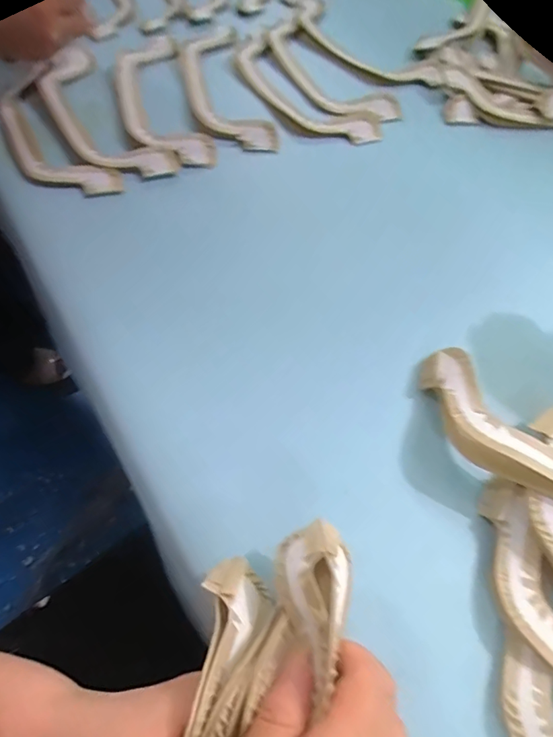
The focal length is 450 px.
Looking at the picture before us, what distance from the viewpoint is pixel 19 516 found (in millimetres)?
996

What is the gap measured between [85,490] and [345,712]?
1013 mm

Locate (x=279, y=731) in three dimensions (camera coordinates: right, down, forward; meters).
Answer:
(0.001, 0.148, 0.181)

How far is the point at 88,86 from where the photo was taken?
517 millimetres

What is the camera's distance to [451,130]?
0.527 metres

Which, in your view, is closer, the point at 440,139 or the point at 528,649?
the point at 528,649

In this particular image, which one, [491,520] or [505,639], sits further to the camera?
[491,520]

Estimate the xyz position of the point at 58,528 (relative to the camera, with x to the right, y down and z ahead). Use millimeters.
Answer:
(-476, 350, 977)

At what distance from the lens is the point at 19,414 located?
1.137 m

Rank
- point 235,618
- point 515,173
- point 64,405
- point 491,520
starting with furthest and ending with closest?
point 64,405 → point 515,173 → point 491,520 → point 235,618

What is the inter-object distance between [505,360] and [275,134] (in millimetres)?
347

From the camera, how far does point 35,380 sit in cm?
112.7

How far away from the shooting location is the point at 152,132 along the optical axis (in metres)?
0.515

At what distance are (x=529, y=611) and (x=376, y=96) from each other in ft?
1.823

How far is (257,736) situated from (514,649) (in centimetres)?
16.7

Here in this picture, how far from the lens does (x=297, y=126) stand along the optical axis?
1.644 ft

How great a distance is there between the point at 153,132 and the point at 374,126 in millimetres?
256

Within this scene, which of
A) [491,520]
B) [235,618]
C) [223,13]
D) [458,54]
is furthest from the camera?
[223,13]

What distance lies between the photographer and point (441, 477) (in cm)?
32.0

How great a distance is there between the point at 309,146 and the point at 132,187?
0.201 m

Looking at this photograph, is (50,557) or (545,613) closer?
(545,613)

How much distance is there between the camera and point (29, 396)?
44.50 inches

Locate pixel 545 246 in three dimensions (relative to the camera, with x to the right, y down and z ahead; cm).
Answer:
(26.6, -12.1, 44.2)
